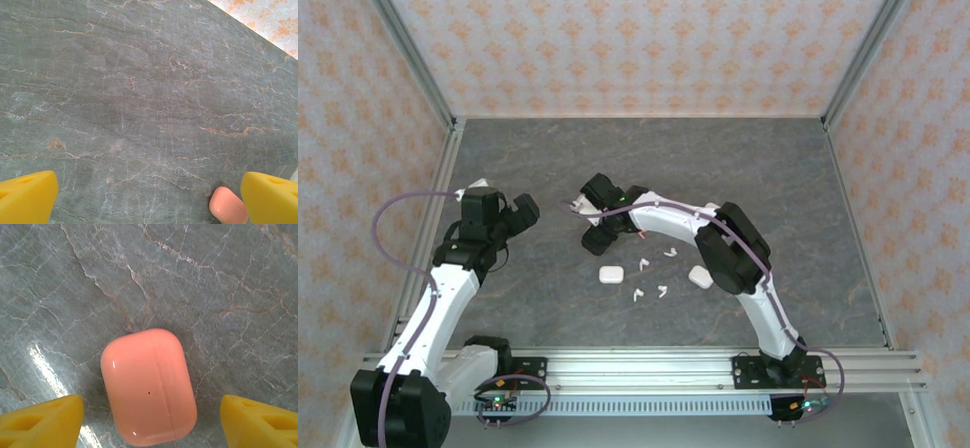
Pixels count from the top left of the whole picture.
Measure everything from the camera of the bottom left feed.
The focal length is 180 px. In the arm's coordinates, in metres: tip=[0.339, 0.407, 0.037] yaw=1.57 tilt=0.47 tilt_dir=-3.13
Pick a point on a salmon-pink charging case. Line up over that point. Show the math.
Salmon-pink charging case: pixel (149, 387)
Where the gripper would land: (151, 402)
Error right in the picture ≈ -0.001 m
Error up in the picture ≈ 0.009 m
Picture right, in the arm's axes = (cos(yaw), sin(yaw)) = (cos(1.57), sin(1.57)) = (0.001, 1.000)
Picture up, in the arm's axes = (-sin(yaw), cos(yaw)) = (-1.000, 0.001)
Move = error right * picture right + error up * picture up = -0.001 * (0.001, 1.000) + 0.009 * (-1.000, 0.001) = (-0.009, -0.001) m
Goal = tip + move = (0.339, 0.407) + (-0.009, -0.001) = (0.330, 0.406) m
Distance to move = sqrt((-0.009)^2 + (-0.001)^2) = 0.009 m
Lined up to begin with (within 0.02 m)? 0.009 < 0.02, so yes
